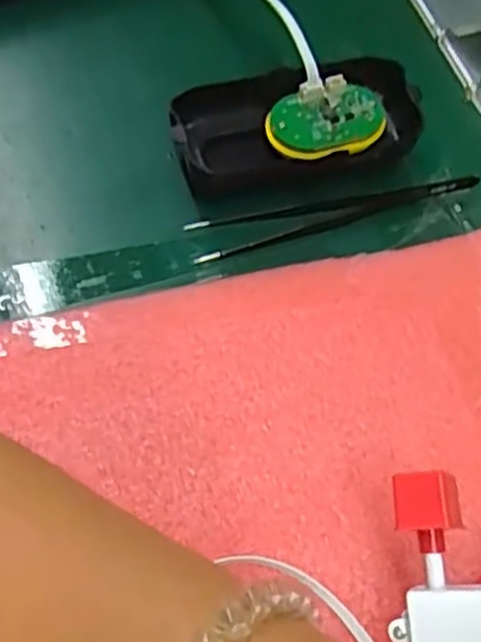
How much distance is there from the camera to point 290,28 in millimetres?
362

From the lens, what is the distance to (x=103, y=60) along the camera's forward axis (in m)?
0.38

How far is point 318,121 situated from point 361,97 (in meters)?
0.03

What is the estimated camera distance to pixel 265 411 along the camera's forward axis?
0.29m

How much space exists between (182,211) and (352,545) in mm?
164

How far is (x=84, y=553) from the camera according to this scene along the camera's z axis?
0.526 ft

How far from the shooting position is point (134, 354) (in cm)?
29.6

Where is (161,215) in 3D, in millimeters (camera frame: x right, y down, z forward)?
(-36, -47, 341)

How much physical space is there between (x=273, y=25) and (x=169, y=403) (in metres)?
0.20

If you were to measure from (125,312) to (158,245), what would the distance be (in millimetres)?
43

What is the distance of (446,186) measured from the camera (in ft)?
1.16

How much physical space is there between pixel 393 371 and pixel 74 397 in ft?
0.41

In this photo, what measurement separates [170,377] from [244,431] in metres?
0.04

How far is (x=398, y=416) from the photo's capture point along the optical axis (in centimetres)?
29.1

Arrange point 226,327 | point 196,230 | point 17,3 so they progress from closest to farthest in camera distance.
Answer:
point 226,327, point 196,230, point 17,3

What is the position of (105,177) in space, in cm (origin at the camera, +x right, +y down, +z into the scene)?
(-6.3, -6.7, 34.9)

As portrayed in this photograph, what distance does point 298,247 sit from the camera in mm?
341

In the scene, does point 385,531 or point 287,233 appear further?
point 287,233

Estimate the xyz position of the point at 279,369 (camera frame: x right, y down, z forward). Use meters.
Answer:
(0.015, 0.020, 0.297)

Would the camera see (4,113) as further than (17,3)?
No

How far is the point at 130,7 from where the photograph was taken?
407 millimetres

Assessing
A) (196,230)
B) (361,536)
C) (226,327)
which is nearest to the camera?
(361,536)
